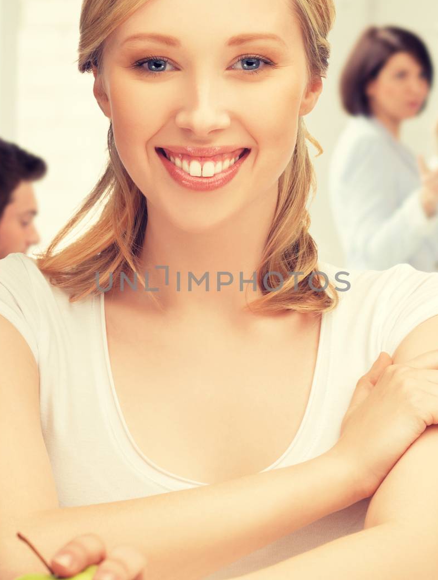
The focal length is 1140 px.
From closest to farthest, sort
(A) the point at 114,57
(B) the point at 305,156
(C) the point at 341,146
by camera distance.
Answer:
1. (A) the point at 114,57
2. (B) the point at 305,156
3. (C) the point at 341,146

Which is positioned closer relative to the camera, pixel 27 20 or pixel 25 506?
pixel 25 506

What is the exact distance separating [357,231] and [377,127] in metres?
0.36

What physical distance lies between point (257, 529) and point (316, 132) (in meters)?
3.29

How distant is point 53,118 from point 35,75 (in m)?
0.17

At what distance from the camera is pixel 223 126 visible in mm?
1040

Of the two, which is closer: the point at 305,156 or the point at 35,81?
the point at 305,156

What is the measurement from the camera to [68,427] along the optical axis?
1122 millimetres

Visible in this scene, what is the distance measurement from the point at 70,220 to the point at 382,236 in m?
2.45

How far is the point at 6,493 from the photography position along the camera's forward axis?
37.1 inches

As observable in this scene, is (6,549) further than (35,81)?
No

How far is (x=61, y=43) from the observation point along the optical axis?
418 cm

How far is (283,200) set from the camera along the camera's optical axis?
4.09 feet

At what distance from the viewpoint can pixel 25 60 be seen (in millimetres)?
4134

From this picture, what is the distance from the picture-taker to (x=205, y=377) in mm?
1171

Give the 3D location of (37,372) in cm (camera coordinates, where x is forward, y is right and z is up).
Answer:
(113, -18, -8)

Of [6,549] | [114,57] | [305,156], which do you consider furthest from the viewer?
[305,156]

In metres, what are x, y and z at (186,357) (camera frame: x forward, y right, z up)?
(1.18, -0.03, -0.07)

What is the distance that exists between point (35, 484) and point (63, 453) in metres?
0.15

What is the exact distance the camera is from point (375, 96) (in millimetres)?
3854

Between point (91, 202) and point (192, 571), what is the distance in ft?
1.54

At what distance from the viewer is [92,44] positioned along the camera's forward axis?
43.8 inches

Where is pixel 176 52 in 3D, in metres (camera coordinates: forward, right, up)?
(1.04, -0.04, 0.22)
